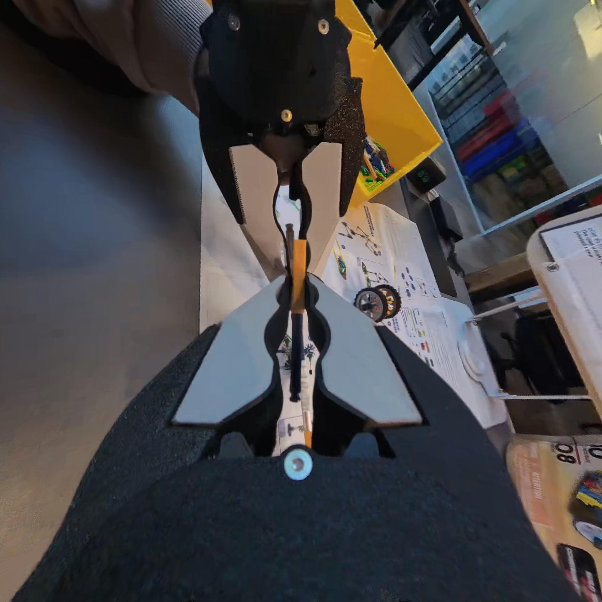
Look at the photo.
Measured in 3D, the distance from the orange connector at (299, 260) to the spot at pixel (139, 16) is 209mm.
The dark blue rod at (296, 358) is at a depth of 136mm.
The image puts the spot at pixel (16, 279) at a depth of 153mm.
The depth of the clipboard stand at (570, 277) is 339mm.
